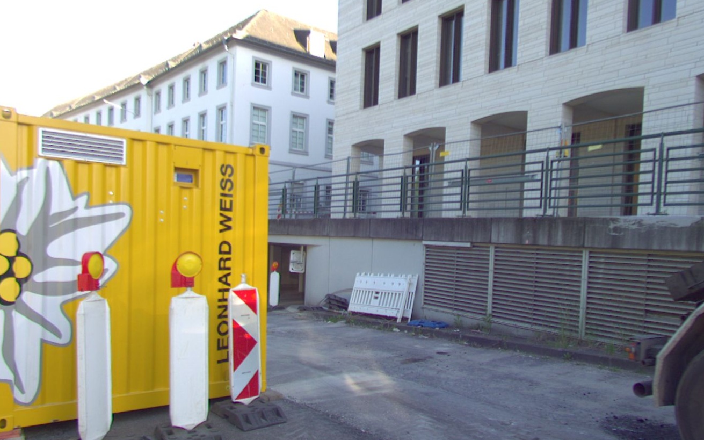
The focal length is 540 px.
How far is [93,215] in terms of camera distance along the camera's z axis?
188 inches

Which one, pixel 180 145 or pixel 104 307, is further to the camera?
pixel 180 145

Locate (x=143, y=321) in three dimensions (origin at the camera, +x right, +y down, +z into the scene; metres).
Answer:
(-1.91, 0.91, 4.96)

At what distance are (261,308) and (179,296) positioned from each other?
0.95m

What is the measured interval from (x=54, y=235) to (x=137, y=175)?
33.8 inches

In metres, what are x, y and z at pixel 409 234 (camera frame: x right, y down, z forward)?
(1.33, 0.33, 12.31)

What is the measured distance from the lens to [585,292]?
863 centimetres

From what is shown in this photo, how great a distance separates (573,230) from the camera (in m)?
8.80

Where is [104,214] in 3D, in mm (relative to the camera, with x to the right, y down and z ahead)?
(-2182, -45, 4824)

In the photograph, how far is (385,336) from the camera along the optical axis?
10914mm

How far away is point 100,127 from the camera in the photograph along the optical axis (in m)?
4.85

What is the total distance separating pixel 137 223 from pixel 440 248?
25.4ft

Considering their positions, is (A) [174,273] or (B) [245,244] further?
(B) [245,244]

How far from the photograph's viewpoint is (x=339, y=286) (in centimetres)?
1479

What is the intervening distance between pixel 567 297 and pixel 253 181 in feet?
19.6

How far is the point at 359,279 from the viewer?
1372 centimetres

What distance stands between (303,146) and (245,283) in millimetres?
33175

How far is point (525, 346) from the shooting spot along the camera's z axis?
8.80 metres

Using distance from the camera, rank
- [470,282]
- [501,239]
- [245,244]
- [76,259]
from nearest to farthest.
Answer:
[76,259] < [245,244] < [501,239] < [470,282]

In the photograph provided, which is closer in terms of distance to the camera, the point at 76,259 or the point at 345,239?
the point at 76,259

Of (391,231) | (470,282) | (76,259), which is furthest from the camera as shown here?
(391,231)

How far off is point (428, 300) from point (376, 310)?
1.48m

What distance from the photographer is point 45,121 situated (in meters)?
4.63
